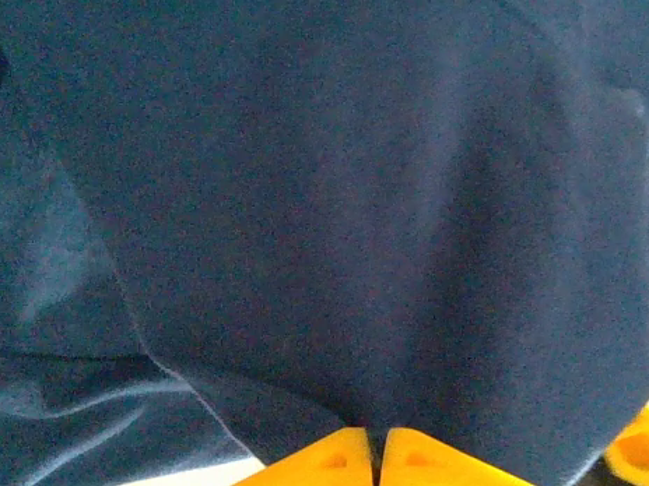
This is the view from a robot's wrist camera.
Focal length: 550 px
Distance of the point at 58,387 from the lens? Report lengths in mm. 164 mm.
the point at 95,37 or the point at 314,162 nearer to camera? The point at 95,37.
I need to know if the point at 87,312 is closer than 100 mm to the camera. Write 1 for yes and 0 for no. 0
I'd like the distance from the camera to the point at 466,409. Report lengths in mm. 150 mm.
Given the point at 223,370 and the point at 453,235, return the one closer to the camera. The point at 223,370.
